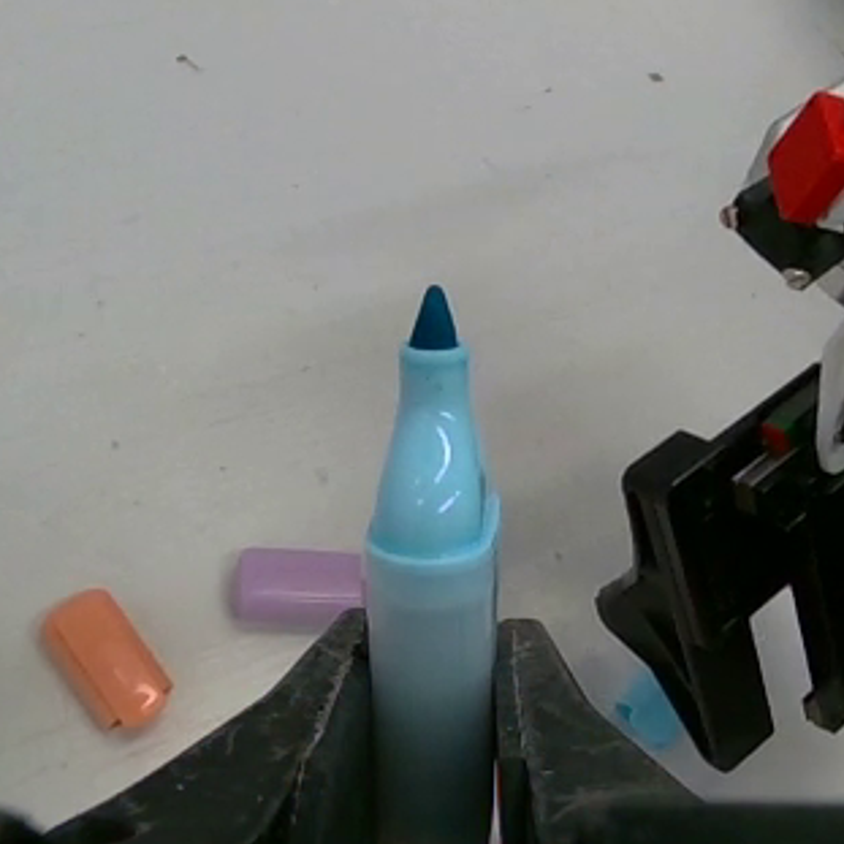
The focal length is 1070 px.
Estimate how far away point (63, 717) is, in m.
0.323
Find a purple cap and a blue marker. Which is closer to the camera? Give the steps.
Purple cap: at (280, 590), depth ≈ 33.9 cm
Blue marker: at (438, 511), depth ≈ 11.2 cm
Depths: 11.2 < 33.9
Answer: blue marker
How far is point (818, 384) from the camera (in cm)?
25.1
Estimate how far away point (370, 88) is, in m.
0.435
